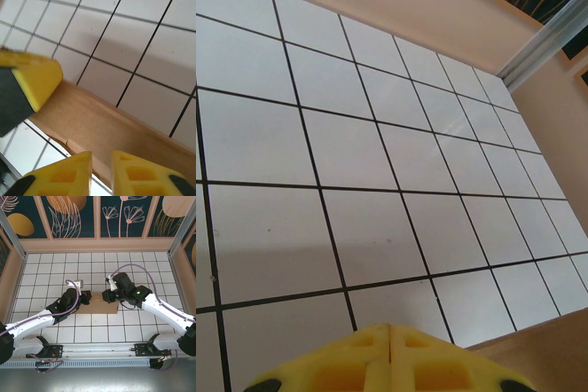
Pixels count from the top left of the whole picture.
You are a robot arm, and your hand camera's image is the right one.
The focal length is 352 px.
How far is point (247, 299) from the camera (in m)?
0.249
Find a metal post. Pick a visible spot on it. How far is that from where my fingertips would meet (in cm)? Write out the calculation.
Where the fingertips would meet: pixel (386, 342), depth ≈ 9.4 cm
Metal post: pixel (552, 40), depth ≈ 70.5 cm
Ahead = object depth − fingertip depth = 70.5 − 9.4 = 61.1 cm
Right of the fingertips ≈ 34.5 cm
Down from the fingertips ≈ -38.9 cm
Distance = √(ahead² + right² + down²) = √(61.1² + 34.5² + (-38.9)²) = 80.2 cm
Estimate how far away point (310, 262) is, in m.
0.290
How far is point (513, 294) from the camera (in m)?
0.415
